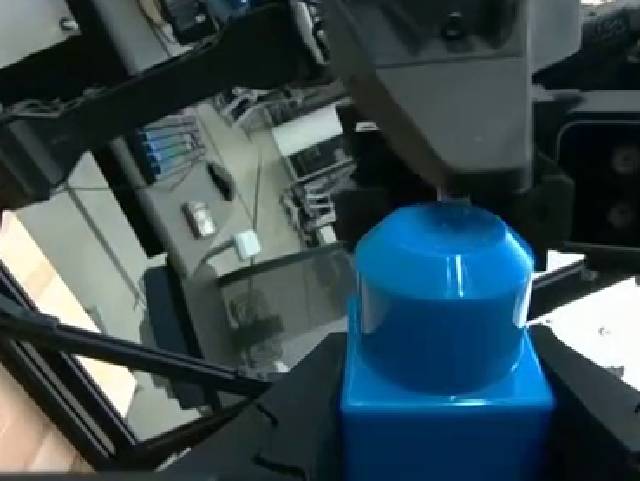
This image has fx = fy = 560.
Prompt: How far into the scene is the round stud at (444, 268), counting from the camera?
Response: 73 mm

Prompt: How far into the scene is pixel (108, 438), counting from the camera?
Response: 679 mm

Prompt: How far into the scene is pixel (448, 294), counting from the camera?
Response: 71 mm

